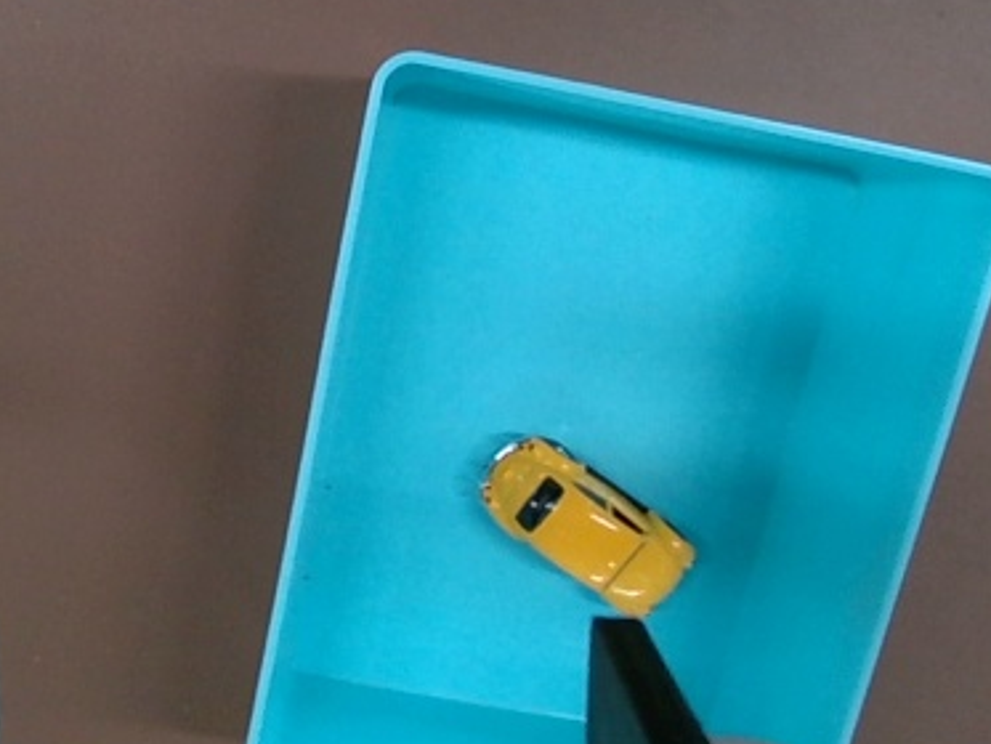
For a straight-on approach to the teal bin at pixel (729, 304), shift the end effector 7.2 inches to the right and 0.2 inches up.
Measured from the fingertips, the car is 12.5 inches away.
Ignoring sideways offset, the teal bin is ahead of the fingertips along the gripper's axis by 12.5 inches.
